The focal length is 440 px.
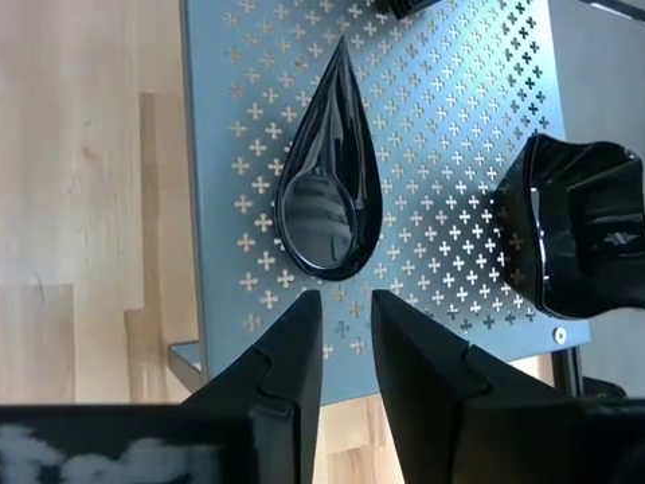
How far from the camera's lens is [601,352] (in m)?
1.70

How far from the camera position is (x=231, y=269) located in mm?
174

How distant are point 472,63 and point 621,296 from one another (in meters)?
0.15

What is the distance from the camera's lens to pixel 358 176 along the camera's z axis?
187 mm

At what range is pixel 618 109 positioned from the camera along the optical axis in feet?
6.23

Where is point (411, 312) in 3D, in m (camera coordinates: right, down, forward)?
(0.019, 0.015, 0.091)

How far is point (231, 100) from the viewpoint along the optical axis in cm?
18.2

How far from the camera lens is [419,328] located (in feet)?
0.27

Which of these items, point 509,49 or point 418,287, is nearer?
point 418,287

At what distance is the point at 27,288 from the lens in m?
0.27

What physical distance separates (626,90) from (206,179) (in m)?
2.34

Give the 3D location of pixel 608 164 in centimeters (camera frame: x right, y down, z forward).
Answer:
(15.2, -4.1, 23.3)

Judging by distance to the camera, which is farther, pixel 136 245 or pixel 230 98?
pixel 136 245

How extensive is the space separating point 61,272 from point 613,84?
2279mm

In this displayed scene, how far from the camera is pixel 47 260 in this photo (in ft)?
0.91

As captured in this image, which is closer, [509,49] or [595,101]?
[509,49]
